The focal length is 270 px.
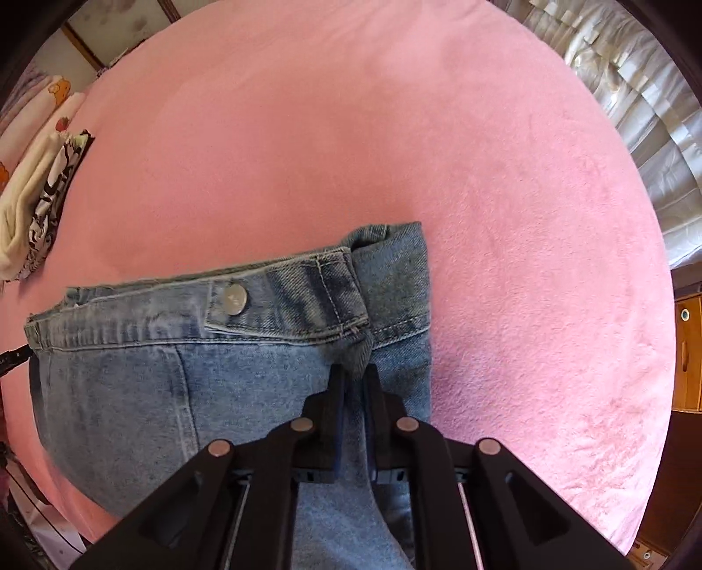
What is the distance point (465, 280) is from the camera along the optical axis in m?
0.141

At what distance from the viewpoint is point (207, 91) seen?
215 mm

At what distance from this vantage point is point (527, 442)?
0.392ft

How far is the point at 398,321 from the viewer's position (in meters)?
0.125

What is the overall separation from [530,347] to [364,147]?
0.555 ft

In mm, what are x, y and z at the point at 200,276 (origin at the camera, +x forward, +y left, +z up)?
(142, 90, 15)

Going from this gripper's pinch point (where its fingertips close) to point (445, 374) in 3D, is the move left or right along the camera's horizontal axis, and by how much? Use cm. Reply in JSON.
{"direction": "right", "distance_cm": 4.9}

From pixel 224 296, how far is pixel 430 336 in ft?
0.358

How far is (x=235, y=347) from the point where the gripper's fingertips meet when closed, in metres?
0.063

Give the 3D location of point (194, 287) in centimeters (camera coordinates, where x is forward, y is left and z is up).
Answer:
(13.8, 9.2, 0.8)

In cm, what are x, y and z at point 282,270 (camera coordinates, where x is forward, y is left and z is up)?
(13.3, 3.5, 1.5)

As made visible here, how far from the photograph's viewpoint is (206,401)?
13.2 centimetres

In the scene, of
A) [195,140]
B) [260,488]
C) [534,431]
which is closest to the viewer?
[260,488]

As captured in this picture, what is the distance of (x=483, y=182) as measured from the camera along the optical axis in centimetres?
15.1

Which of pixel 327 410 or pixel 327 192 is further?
pixel 327 192

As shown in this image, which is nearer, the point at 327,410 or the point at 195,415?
the point at 327,410

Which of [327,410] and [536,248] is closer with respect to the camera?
[327,410]

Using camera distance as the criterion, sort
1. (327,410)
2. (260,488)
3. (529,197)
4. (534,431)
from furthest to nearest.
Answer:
1. (529,197)
2. (534,431)
3. (327,410)
4. (260,488)

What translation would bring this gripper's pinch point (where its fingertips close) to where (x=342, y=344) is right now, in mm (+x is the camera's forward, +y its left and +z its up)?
(-3, 5, 16)

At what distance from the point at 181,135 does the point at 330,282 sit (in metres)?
0.247

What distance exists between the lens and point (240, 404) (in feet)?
0.431

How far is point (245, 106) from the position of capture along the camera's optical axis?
19.5cm

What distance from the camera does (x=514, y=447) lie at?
120 mm

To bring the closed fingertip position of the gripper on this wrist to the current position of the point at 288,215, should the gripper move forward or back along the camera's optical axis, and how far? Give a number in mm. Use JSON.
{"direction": "forward", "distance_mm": 34}

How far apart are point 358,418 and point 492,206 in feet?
0.483

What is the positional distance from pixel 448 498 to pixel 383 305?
9.3 cm

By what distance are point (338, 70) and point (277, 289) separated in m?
0.229
